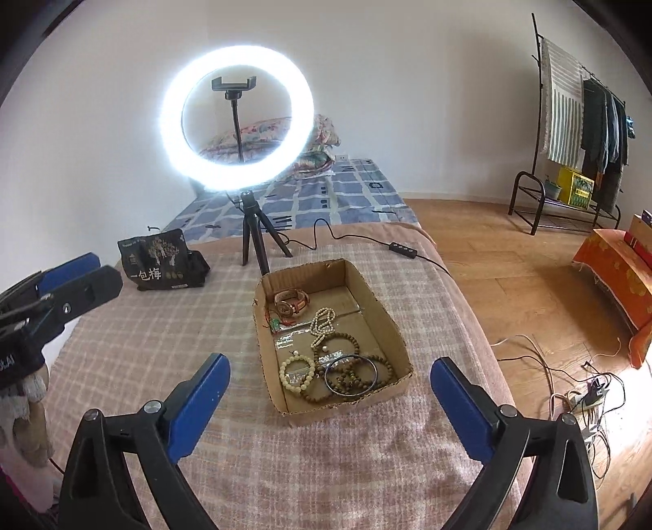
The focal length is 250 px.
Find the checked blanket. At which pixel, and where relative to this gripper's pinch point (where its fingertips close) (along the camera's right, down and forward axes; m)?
[171, 351], offset (-0.287, 0.088, 0.254)

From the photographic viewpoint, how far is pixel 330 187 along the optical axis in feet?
3.373

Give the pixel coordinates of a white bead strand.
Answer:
(322, 322)

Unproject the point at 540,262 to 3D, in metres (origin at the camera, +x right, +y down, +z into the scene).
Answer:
(1.194, -0.115, 1.033)

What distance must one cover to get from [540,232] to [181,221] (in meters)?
2.196

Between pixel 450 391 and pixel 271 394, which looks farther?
pixel 271 394

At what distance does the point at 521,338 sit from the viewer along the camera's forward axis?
69.6 cm

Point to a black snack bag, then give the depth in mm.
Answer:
(163,265), 496 mm

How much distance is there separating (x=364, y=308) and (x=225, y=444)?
0.301m

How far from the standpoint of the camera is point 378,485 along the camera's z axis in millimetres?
210

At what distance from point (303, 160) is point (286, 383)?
3.601 ft

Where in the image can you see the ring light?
(238, 118)

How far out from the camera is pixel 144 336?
410mm

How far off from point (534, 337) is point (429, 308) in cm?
67.0

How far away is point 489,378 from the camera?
30.5 centimetres

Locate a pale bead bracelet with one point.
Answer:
(297, 373)

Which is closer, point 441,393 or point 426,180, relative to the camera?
point 441,393

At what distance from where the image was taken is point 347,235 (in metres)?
0.651

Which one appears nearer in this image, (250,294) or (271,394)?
(271,394)

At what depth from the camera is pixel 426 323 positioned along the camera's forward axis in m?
0.398

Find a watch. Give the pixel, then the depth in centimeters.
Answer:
(289, 303), 41.3 centimeters

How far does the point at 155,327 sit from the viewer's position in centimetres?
42.8

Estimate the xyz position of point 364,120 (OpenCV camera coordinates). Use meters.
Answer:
(0.241, -1.070, 1.394)
